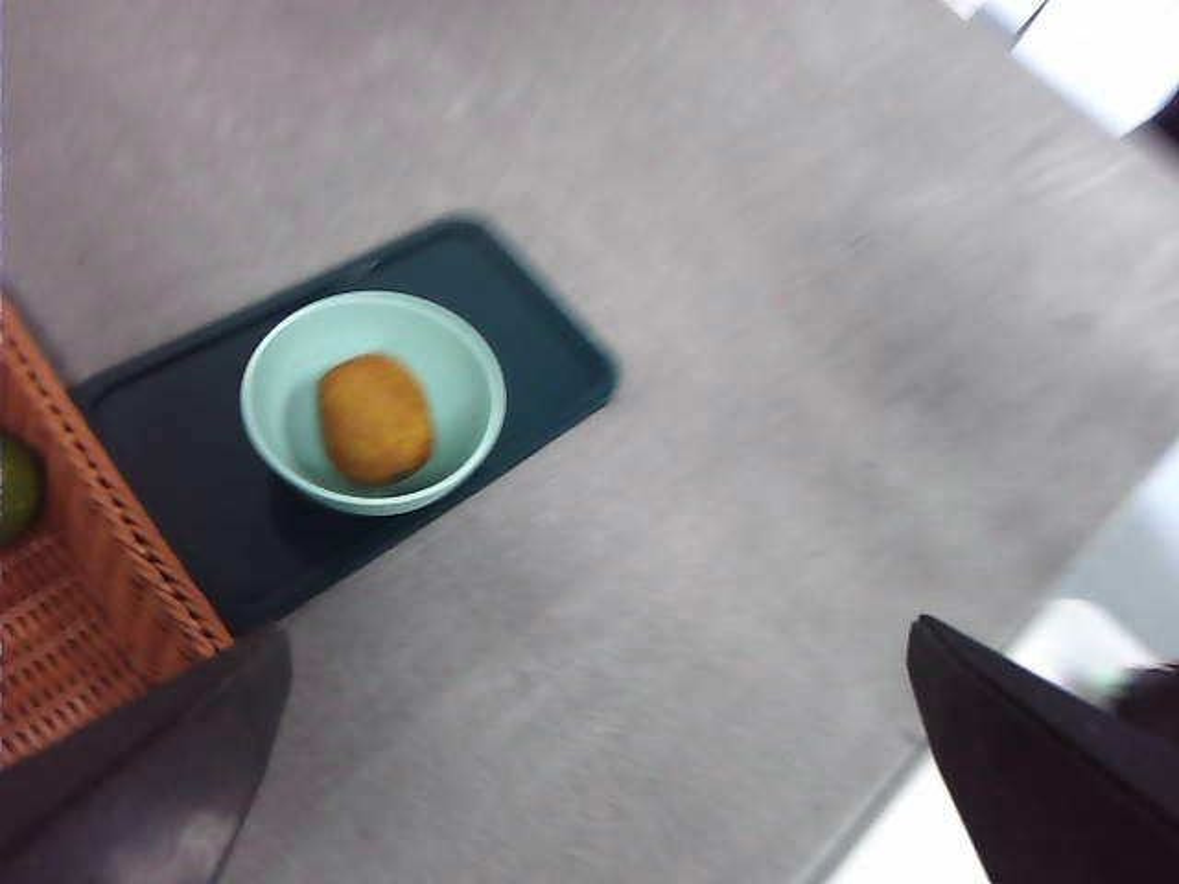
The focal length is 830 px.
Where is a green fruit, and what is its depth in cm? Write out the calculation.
Location: (17, 487)
Opposite edges: (23, 442), (23, 535)
Size in the image = 535 - 442 = 93 px
Real size: about 4.0 cm
Depth = focal length * real size / size in the image = 830 * 4.0 / 93 = 35.7 cm
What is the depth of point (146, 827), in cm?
9.0
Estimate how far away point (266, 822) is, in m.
0.365
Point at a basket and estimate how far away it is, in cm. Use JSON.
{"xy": [81, 590], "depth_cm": 38.2}
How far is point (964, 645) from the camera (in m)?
0.109
